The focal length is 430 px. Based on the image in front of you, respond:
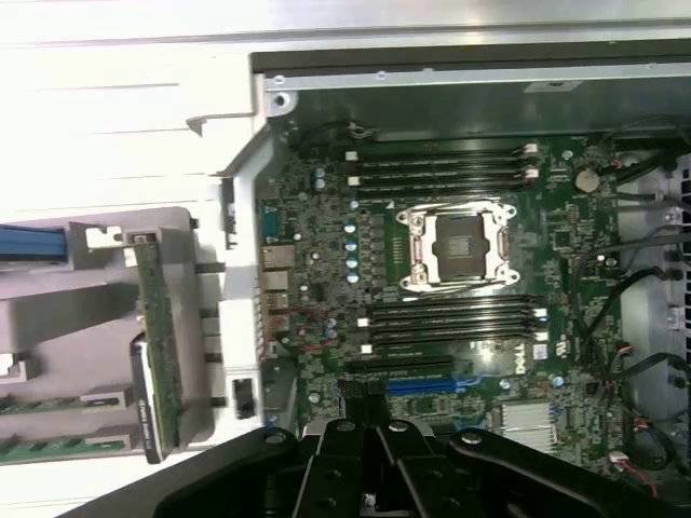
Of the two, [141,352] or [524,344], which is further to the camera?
[524,344]

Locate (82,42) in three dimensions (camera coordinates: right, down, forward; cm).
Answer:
(-22.8, -19.3, 36.6)

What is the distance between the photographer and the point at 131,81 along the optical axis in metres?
0.368

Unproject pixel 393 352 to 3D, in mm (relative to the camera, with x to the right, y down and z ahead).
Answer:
(42, 75, 361)

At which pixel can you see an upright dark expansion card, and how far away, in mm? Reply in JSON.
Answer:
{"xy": [158, 346], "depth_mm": 308}

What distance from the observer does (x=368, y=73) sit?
207 mm

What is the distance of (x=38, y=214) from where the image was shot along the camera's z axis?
368 mm

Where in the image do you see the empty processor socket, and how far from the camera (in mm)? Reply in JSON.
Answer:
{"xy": [452, 249], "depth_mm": 358}

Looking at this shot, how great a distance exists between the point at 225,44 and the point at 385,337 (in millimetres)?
291

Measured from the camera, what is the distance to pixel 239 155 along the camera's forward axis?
210 millimetres

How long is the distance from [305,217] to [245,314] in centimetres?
16.2

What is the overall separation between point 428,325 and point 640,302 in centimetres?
19.4

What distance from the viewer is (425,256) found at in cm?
35.5

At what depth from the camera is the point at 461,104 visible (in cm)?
27.0

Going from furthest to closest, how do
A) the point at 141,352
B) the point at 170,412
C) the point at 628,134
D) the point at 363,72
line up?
the point at 628,134, the point at 170,412, the point at 141,352, the point at 363,72

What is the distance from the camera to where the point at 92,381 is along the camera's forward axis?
1.194 feet

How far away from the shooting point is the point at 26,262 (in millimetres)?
299

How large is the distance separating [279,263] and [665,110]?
0.970ft

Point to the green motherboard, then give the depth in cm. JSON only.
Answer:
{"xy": [323, 270], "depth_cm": 35.8}
